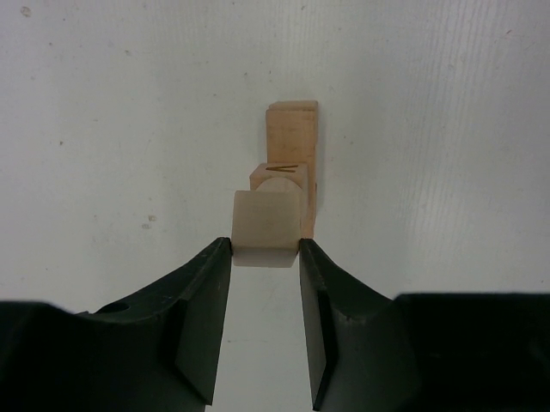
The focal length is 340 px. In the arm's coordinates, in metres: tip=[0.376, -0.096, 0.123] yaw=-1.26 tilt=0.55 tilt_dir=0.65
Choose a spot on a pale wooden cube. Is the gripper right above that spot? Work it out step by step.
Pale wooden cube: at (266, 236)
Going straight down, the gripper lands at: (264, 260)
Gap right in the picture ≈ 0.001 m
Gap up in the picture ≈ 0.011 m
Picture right, in the arm's axes = (cos(yaw), sin(yaw)) = (cos(-1.26), sin(-1.26)) = (0.306, -0.952)
Picture up, in the arm's axes = (-sin(yaw), cos(yaw)) = (0.952, 0.306)
Move = gap right × picture right + gap up × picture up = 0.001 × (0.306, -0.952) + 0.011 × (0.952, 0.306) = (0.011, 0.002) m
Target = tip + move = (0.376, -0.096) + (0.011, 0.002) = (0.387, -0.094) m
Distance to move = √(0.011² + 0.002²) = 0.011 m
Lined up (within 0.02 m)? 0.011 < 0.02, so yes
